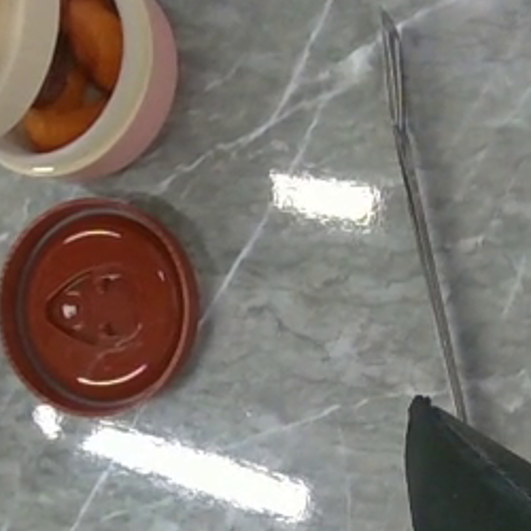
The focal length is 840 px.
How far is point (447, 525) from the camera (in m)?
0.122
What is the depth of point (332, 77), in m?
0.412
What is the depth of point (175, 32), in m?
0.444
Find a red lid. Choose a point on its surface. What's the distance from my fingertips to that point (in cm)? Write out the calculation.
Where the fingertips would meet: at (174, 421), depth: about 14.9 cm
Red lid: at (96, 313), depth: about 45.7 cm
Forward = object depth - fingertip depth = 45.7 - 14.9 = 30.8 cm
Right of the fingertips: about -5.4 cm
Down from the fingertips: about -2.1 cm
Distance = sqrt(forward^2 + right^2 + down^2) = sqrt(30.8^2 + (-5.4)^2 + (-2.1)^2) = 31.3 cm
